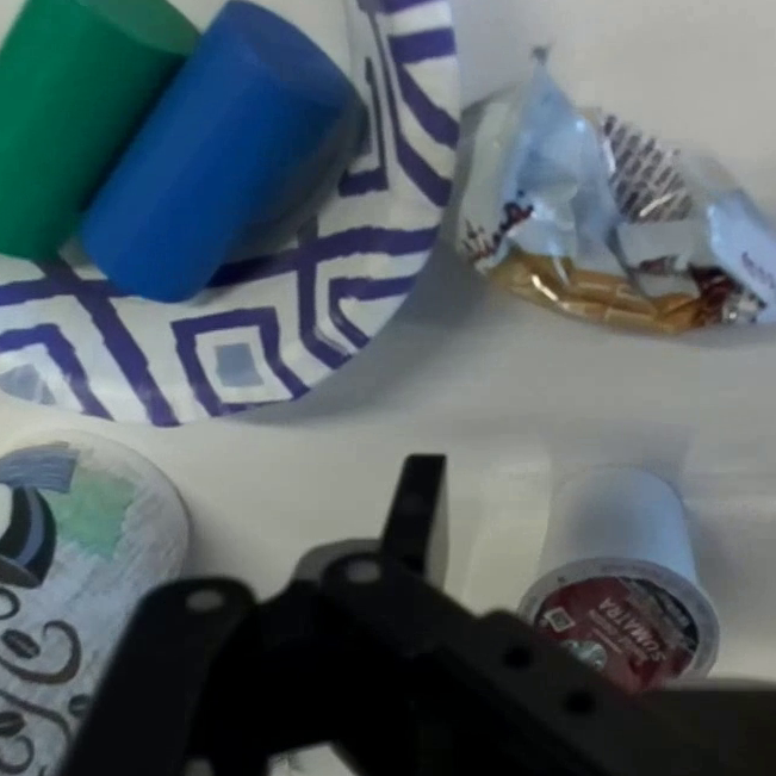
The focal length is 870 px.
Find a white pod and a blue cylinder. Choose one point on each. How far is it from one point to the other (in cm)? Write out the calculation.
White pod: at (621, 563), depth ~ 19.8 cm
Blue cylinder: at (223, 144), depth ~ 17.4 cm
Offset in the image plane ~ 12.0 cm
Depth offset = 19.8 - 17.4 = 2.4 cm
Straight-line distance = sqrt(offset in the image plane**2 + depth offset**2) = sqrt(12.0**2 + 2.4**2) = 12.2 cm
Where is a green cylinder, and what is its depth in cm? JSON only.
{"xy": [62, 110], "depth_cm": 17.6}
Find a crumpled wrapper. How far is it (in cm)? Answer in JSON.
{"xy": [627, 218], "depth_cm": 18.3}
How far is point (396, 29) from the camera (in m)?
0.15
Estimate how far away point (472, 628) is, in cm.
9.6
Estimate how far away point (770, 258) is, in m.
0.17
